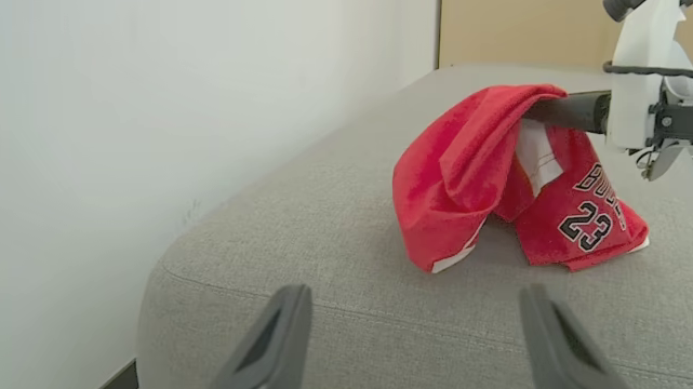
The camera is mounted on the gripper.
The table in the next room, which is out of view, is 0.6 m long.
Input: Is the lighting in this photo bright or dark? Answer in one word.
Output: Bright
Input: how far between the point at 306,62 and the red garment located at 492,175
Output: I'd say 87.1 cm.
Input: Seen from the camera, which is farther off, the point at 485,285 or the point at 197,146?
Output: The point at 197,146 is further.
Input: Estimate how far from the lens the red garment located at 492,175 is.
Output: Close to 35.1 cm.
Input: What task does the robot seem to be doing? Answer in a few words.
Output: Picking up or folding a jersey
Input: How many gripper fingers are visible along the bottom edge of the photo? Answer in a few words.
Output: Two gripper fingers
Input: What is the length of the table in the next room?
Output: The table in the next room is 0.6 m long.
